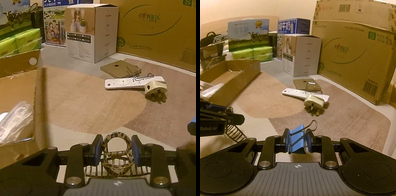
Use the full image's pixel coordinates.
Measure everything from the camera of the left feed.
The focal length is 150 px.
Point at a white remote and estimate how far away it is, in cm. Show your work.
Pixel: (131, 81)
Edge pixels: (105, 84), (165, 81)
Apparent size = √((165 - 105)² + (84 - 81)²) = 60 px
Physical size ≈ 14.1 cm
Distance from the camera = focal length × physical size / apparent size = 150 × 14.1 / 60 = 35.2 cm
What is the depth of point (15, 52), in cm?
45.4
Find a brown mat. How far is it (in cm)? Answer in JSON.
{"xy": [89, 103], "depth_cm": 30.8}
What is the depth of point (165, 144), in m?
0.238
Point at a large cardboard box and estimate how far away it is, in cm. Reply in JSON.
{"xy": [161, 27], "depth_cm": 43.6}
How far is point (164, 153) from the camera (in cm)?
8.8
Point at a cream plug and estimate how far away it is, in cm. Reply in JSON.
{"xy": [156, 91], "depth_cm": 32.0}
